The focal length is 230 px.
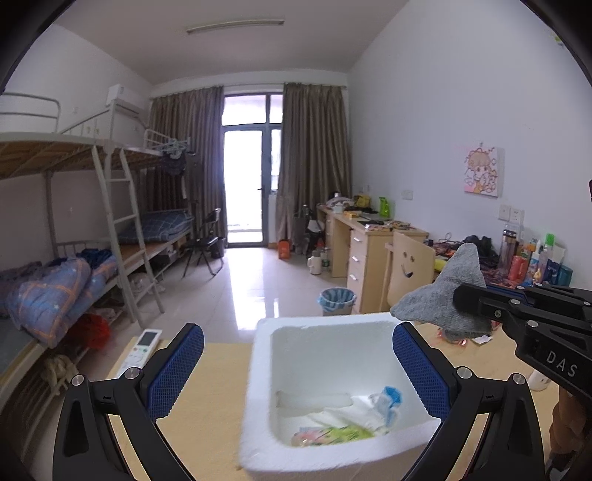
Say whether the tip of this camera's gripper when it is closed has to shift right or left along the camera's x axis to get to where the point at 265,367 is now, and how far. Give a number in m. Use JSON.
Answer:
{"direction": "left", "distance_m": 0.027}

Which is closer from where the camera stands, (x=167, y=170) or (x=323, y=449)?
(x=323, y=449)

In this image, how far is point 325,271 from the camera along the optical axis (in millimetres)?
2758

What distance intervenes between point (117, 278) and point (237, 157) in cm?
266.6

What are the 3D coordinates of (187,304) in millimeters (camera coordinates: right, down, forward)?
(-1027, 434, 1913)

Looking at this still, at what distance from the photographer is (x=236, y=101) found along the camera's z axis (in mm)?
3019

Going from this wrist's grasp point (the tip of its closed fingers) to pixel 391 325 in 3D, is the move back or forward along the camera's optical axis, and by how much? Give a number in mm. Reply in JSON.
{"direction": "forward", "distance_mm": 108}

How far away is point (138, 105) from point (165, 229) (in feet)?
6.977

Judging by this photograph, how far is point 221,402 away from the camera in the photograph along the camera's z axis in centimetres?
28.8

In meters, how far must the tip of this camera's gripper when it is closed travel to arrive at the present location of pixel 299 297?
2.051

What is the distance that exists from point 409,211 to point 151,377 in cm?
215.4

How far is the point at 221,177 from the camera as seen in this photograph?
3.238 meters

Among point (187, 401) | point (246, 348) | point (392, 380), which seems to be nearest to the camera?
point (392, 380)

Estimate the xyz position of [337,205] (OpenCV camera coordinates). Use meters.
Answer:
(0.466, -0.616, 2.612)

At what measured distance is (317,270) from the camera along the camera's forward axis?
2.659m

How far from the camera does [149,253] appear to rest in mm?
1958

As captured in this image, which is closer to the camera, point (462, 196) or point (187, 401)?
point (187, 401)

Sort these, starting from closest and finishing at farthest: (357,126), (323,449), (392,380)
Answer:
(323,449)
(392,380)
(357,126)

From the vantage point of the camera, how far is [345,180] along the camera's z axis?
132.82 inches

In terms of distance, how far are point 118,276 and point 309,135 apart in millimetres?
3134

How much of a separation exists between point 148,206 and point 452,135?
412.4 cm

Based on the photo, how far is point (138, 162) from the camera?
2.164 m

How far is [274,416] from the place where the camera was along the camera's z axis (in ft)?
0.456

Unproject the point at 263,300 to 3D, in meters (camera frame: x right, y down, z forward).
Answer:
(-0.318, 0.402, 2.072)

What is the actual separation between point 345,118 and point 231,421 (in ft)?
12.730

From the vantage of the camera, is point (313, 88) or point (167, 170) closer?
point (167, 170)

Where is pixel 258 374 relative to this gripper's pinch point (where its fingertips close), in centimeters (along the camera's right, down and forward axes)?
(-3.2, 6.1, 3.7)
